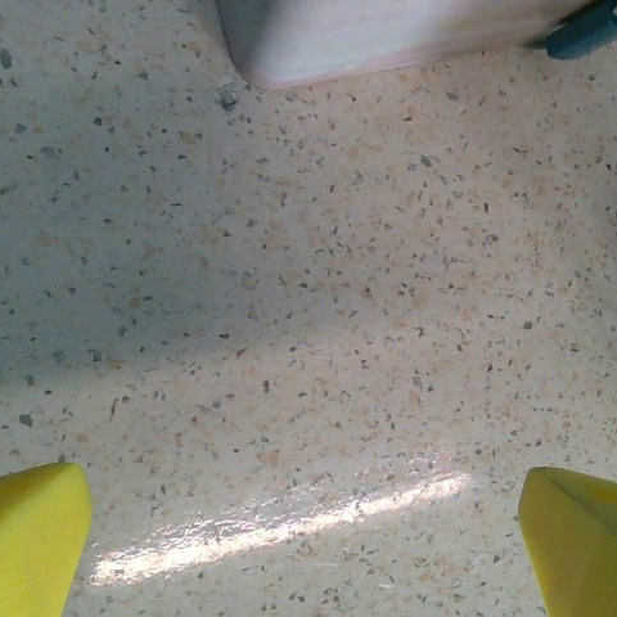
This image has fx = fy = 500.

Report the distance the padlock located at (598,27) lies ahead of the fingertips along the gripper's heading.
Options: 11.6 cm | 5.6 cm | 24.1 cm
11.6 cm

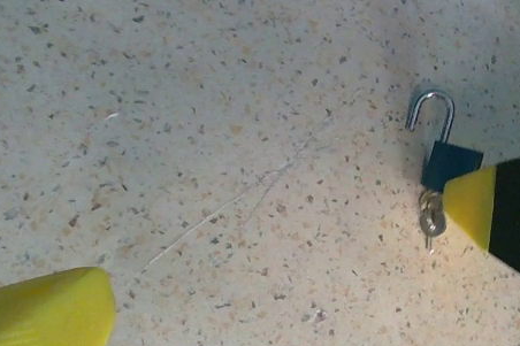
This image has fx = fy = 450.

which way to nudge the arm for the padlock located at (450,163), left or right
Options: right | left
right

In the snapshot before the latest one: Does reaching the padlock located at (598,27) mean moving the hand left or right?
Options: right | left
right

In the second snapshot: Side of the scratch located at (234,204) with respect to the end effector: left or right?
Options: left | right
left

